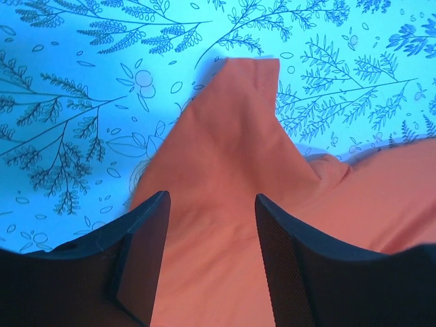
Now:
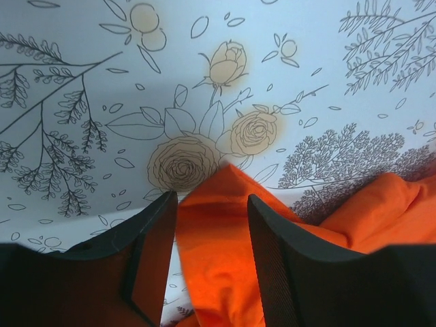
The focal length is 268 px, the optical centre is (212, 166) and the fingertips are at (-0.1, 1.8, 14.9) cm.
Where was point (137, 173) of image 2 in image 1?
[121, 182]
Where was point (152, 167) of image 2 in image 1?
[133, 179]
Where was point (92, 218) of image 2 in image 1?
[79, 218]
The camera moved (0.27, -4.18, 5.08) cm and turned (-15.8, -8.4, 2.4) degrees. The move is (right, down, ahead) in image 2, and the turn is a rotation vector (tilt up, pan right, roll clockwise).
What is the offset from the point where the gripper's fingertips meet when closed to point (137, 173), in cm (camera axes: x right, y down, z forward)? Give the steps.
In image 1: (121, 182)
Lens distortion: small
Without the rotation = (121, 182) rotated by (15.8, 8.4, -2.4) degrees = (161, 111)
Disparity in y = 111 - 173 = -62 px
Pixels from centre = 111 - 166 = -55 px
Depth = (focal length * move down - pixels from centre * move ahead) / disparity = (268 * (-4.18) - (-55) * 5.08) / (-62) = (-1120.24 - (-279.4)) / (-62) = -840.84 / (-62) = 13.6 cm
Right of the camera = (x - centre x) * depth / focal length = (137 - 212) * 13.6 / 268 = -3.8 cm
Down from the camera = (y - centre y) * depth / focal length = (173 - 166) * 13.6 / 268 = 0.4 cm
Offset = (right, down, depth) - fingertips = (-3.8, 0.4, 13.6) - (-0.1, 1.8, 14.9) = (-3.7, -1.4, -1.3) cm
Between the fingers? no
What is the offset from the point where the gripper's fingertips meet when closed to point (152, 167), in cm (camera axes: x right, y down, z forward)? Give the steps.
In image 1: (133, 179)
Lens distortion: small
Without the rotation = (133, 179) rotated by (15.8, 8.4, -2.4) degrees = (172, 107)
Disparity in y = 107 - 167 = -60 px
Pixels from centre = 107 - 166 = -59 px
Depth = (focal length * move down - pixels from centre * move ahead) / disparity = (268 * (-4.18) - (-59) * 5.08) / (-60) = (-1120.24 - (-299.72)) / (-60) = -820.52 / (-60) = 13.7 cm
Right of the camera = (x - centre x) * depth / focal length = (152 - 212) * 13.7 / 268 = -3.1 cm
Down from the camera = (y - centre y) * depth / focal length = (167 - 166) * 13.7 / 268 = 0.1 cm
Offset = (right, down, depth) - fingertips = (-3.1, 0.1, 13.7) - (-0.1, 1.8, 14.9) = (-3.0, -1.7, -1.2) cm
Between the fingers? no
